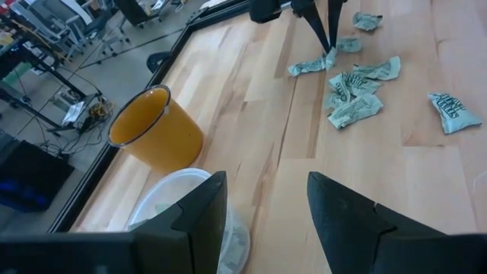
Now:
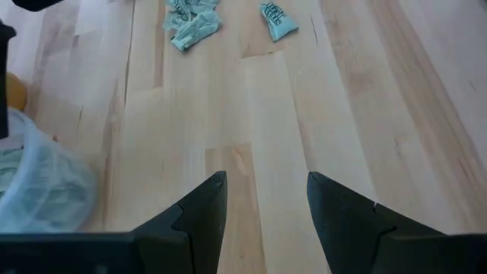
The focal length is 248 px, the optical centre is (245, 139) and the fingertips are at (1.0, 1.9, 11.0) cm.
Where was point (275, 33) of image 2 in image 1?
[448, 125]
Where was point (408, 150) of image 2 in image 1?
out of view
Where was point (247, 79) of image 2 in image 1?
[409, 169]
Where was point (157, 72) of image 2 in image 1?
[311, 144]
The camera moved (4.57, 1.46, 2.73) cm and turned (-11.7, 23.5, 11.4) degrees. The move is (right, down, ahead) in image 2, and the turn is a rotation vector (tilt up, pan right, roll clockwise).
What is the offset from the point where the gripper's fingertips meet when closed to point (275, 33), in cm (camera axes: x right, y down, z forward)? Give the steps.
Same point in image 1: (448, 125)
Lens distortion: small, but the shift is too small to rely on once the turn is undone
Estimated depth ≈ 25.0 cm
Right of the camera = (x − centre x) × depth / focal length = (275 − 245) × 25.0 / 248 = 3.0 cm
Down from the camera = (y − centre y) × depth / focal length = (33 − 139) × 25.0 / 248 = -10.7 cm
From the fingertips = (right, down, depth) − fingertips = (3.0, -10.7, 25.0) − (1.0, 1.9, 11.0) = (2.0, -12.6, 14.0) cm
Would closing now pinch that exact spot? no
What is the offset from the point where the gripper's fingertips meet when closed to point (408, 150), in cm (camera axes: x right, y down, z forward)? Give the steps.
Same point in image 1: out of view, so can't triangulate
Estimated depth ≈ 19.2 cm
Right of the camera ≈ 12.8 cm
Down from the camera ≈ 0.9 cm
From the fingertips = (right, down, depth) − fingertips = (12.8, 0.9, 19.2) − (1.0, 1.9, 11.0) = (11.8, -1.0, 8.2) cm
Would closing now pinch that exact spot? no
